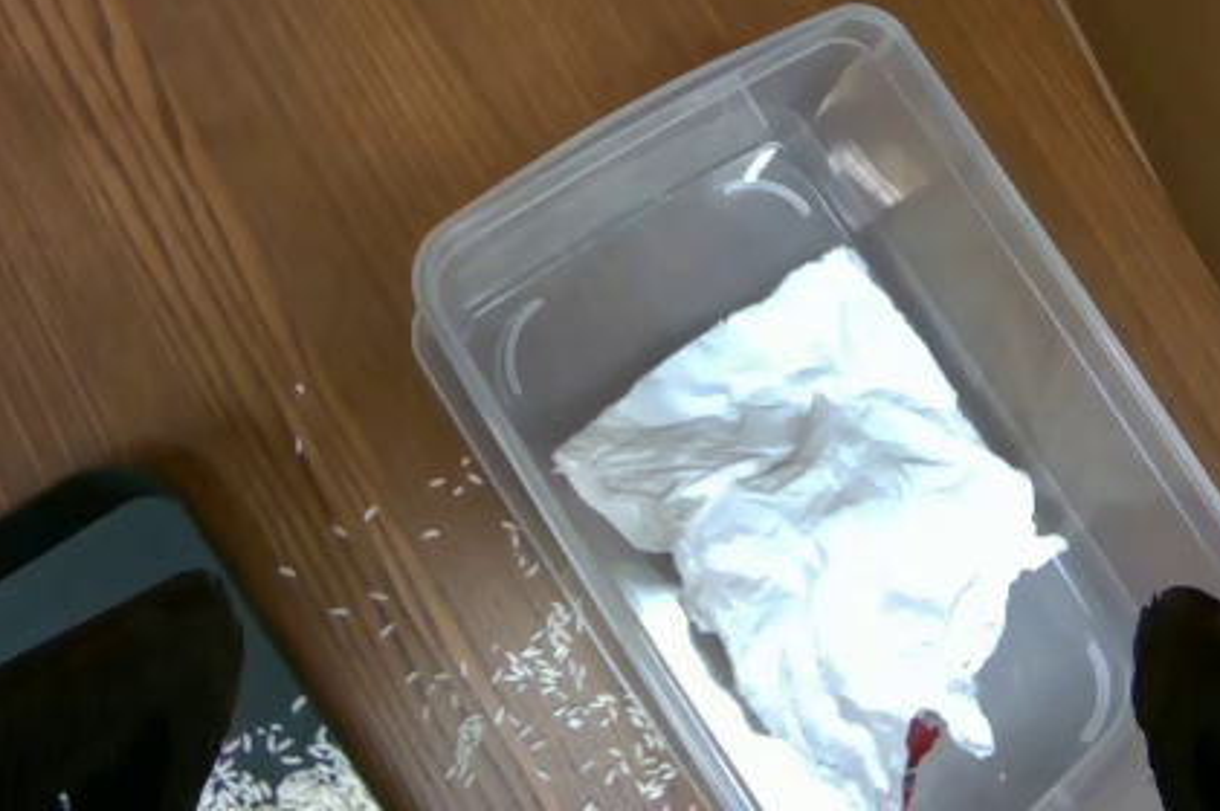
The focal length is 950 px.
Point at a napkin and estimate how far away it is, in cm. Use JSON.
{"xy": [821, 490], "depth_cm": 33.4}
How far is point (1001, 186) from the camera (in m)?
0.325
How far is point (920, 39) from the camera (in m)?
0.451
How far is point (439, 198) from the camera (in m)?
0.378
